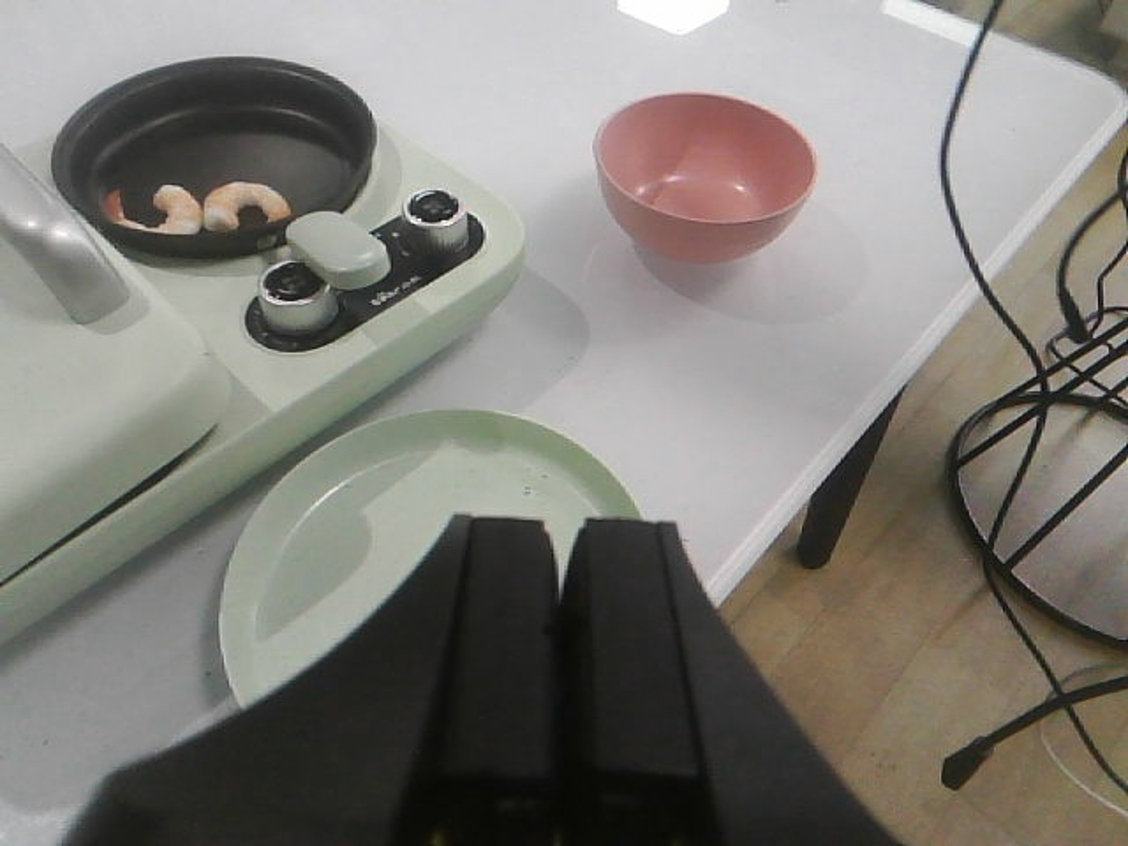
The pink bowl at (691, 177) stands 61 mm high.
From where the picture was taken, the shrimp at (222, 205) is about 457 mm away.
